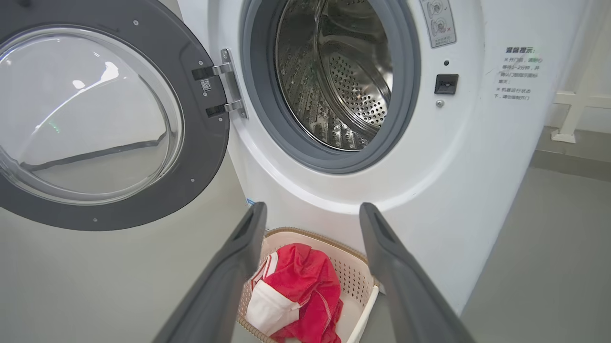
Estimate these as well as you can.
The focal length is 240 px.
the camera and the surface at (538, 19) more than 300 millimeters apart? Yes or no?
no

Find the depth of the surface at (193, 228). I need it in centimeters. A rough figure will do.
76 centimeters

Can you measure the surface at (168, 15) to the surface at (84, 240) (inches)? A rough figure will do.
32 inches

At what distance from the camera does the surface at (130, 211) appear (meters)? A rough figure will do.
0.45 meters

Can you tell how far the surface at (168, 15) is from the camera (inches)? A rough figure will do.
14 inches

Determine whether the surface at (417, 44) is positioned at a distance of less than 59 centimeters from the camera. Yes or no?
yes

